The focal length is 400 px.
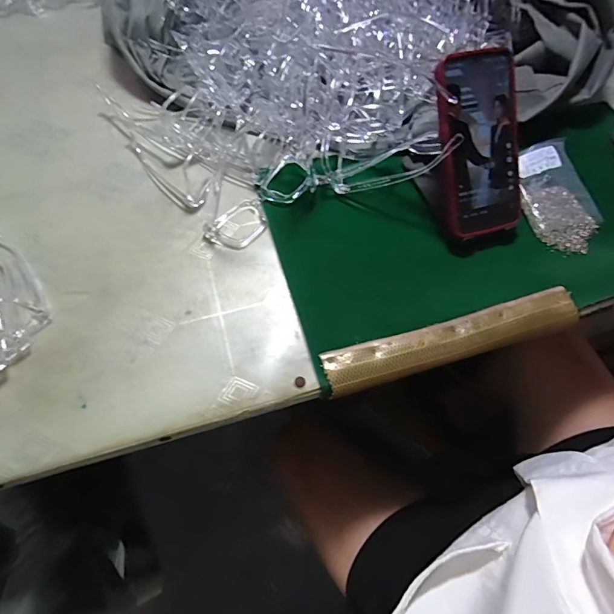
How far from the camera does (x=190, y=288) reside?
39.4 cm

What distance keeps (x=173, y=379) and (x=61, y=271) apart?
0.17 m

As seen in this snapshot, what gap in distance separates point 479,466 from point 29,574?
0.83 m

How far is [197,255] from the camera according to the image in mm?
410

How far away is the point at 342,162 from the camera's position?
1.591 ft

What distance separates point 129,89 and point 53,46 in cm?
15.9

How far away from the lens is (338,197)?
449 mm

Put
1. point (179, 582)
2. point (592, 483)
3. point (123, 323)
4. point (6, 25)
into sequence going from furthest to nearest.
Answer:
point (179, 582) → point (6, 25) → point (123, 323) → point (592, 483)

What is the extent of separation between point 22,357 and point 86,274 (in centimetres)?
9.5

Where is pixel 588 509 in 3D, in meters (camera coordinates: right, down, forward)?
(0.150, 0.108, 0.212)

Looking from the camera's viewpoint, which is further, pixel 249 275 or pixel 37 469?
pixel 249 275

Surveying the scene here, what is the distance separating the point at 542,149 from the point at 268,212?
0.32 meters

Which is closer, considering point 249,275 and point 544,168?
point 249,275

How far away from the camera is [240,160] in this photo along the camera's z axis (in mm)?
461

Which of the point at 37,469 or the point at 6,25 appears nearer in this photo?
the point at 37,469

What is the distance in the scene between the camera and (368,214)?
0.44 m

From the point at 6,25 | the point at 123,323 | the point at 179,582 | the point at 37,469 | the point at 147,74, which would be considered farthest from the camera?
the point at 179,582

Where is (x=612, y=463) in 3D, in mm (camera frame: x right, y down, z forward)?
(186, 95, 242)

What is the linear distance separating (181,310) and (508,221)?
0.34 m

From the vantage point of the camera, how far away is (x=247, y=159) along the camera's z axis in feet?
1.51

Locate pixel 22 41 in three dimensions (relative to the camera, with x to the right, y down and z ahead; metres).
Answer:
(-0.433, -0.403, 0.605)

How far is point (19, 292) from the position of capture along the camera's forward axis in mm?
386

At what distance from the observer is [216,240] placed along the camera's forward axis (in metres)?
0.42
